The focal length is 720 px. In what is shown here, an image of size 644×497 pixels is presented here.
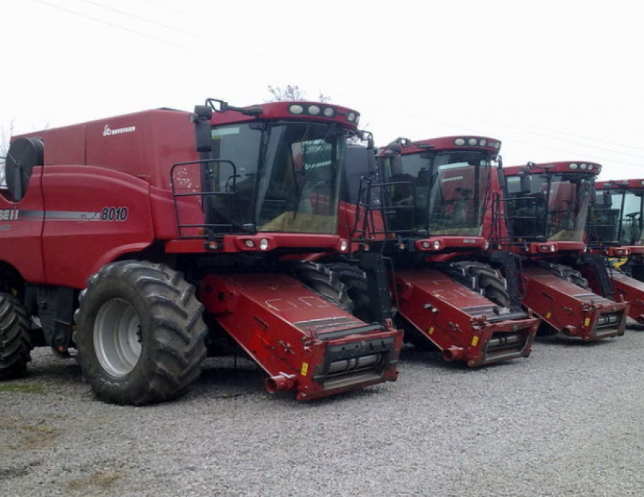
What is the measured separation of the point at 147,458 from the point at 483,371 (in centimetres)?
494

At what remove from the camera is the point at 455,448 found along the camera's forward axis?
514 cm

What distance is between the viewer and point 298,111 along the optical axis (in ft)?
22.4

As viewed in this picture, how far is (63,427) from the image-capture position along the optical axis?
5.69 m

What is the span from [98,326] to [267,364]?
178 centimetres

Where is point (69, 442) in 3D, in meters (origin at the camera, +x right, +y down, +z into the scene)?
(-1.84, 1.41, 5.23)

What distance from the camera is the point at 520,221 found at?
12718 millimetres

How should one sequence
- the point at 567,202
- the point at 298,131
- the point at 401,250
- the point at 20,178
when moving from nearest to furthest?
the point at 298,131 < the point at 20,178 < the point at 401,250 < the point at 567,202

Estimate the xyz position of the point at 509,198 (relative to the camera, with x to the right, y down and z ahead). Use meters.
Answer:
(3.17, -0.85, 12.14)

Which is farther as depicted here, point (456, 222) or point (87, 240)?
point (456, 222)

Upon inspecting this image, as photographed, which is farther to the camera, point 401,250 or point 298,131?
point 401,250

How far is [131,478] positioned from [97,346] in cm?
287

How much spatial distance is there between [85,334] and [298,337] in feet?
7.33

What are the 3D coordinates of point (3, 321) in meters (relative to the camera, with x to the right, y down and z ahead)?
(-3.67, 0.84, 8.27)

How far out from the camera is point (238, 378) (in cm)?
798

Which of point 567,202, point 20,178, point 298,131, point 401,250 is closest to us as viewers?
point 298,131

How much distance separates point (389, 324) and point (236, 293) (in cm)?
169

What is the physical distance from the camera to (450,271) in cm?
1037

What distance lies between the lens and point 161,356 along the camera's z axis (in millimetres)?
6234

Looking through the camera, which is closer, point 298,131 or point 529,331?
point 298,131

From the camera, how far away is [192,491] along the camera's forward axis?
13.7 ft

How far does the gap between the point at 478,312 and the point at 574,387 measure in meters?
1.68

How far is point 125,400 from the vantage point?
652 centimetres
